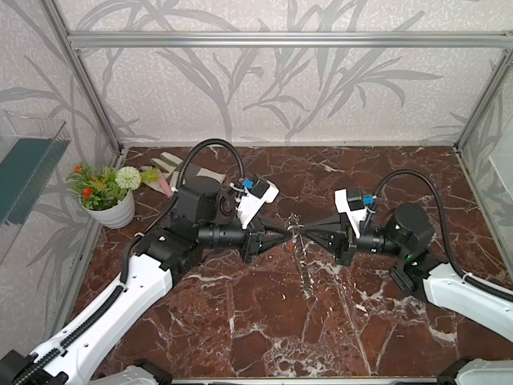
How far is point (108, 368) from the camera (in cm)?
80.0
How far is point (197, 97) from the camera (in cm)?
114.3
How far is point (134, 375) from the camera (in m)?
0.61
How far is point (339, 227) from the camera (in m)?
0.67
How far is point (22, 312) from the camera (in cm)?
82.5
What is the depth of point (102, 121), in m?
1.16
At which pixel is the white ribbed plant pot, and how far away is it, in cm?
(119, 215), 97.8 cm
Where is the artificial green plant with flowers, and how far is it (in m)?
(101, 187), 0.884 m
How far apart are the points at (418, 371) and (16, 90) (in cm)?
109.3
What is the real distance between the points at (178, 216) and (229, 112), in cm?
66.3
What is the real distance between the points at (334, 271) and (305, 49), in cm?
61.5
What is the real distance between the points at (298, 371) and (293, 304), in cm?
14.8
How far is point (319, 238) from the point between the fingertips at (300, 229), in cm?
4.2
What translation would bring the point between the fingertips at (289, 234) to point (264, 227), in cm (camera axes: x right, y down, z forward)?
-4.7, -2.0, -4.6
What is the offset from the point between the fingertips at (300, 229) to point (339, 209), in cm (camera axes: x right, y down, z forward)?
6.3, -4.4, -6.7
